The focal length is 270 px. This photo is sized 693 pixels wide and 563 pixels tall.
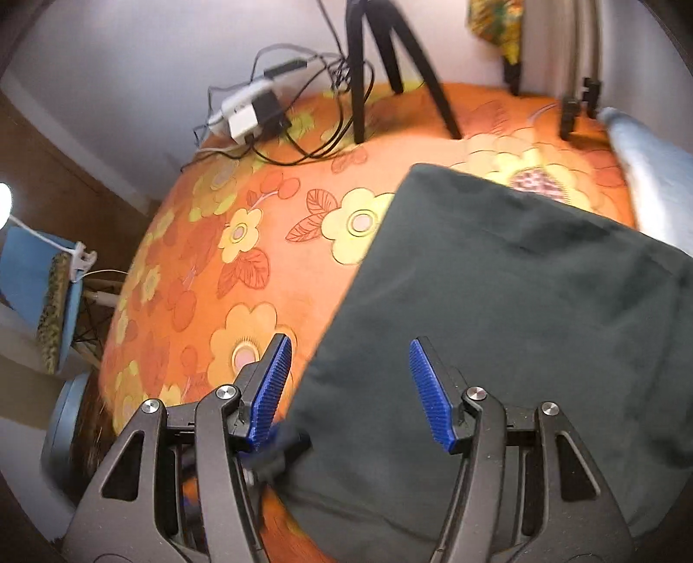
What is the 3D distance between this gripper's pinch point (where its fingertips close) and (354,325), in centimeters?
5.0

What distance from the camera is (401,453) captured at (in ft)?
0.427

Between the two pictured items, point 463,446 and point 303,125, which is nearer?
point 463,446

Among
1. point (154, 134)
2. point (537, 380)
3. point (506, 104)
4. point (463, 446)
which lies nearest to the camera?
point (463, 446)

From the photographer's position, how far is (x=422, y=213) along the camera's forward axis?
17.9 centimetres

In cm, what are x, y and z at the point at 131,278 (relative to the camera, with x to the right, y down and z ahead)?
(-40.3, 0.8, 37.6)

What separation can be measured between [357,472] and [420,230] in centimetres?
16.7

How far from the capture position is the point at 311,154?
27.2 cm

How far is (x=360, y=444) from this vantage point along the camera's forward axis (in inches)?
5.59

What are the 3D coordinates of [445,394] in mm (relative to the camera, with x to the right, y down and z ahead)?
(32, 39, 76)

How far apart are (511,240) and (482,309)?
0.175 ft

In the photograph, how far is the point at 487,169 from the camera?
200 mm

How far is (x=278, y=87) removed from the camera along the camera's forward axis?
0.323m

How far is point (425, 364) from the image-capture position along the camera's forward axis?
9.6cm

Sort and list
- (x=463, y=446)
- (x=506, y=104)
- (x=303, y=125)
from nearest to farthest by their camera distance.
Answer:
1. (x=463, y=446)
2. (x=506, y=104)
3. (x=303, y=125)

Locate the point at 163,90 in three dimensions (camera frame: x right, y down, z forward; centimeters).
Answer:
(-44.1, -44.3, 40.3)

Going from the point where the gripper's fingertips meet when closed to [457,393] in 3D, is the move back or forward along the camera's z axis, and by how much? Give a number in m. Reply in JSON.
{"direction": "back", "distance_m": 0.053}

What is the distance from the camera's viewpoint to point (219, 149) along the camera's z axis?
1.292 ft

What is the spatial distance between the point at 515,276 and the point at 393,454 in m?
0.137

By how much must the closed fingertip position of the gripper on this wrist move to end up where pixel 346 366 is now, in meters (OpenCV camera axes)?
(-0.002, 0.025, 0.043)

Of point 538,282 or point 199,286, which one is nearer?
point 538,282

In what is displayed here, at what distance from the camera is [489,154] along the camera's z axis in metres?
0.205

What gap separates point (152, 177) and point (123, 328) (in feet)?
3.412

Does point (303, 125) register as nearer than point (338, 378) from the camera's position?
No

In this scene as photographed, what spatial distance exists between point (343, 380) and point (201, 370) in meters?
0.160

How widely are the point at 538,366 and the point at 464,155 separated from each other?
19.0 centimetres

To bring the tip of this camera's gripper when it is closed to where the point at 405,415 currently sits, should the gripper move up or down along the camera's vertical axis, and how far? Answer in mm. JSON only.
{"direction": "down", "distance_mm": 49}
